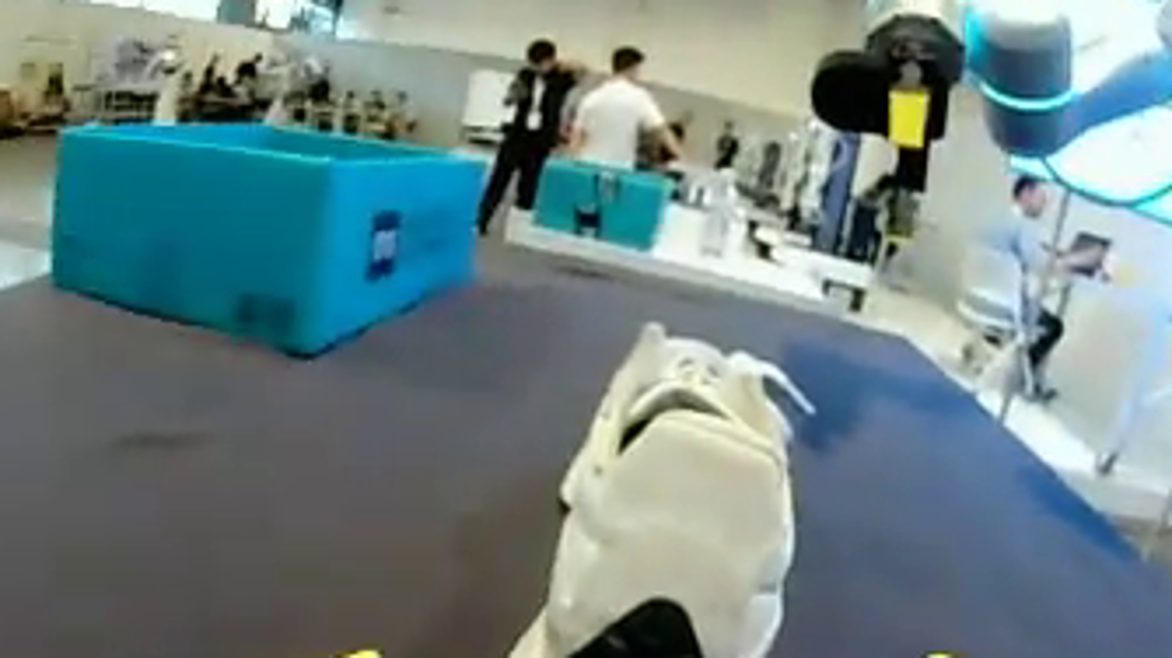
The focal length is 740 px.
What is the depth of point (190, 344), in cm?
45.2
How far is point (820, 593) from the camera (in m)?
0.354
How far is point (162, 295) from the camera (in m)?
0.483
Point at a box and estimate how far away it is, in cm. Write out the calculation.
Location: (613, 204)
Opposite edges: (539, 188), (662, 215)
Size in pixels = sqrt((662 - 539)**2 + (215 - 188)**2) = 126 px
Real size ~ 29.1 cm
Distance = focal length * real size / size in pixels = 740 * 29.1 / 126 = 170.9 cm
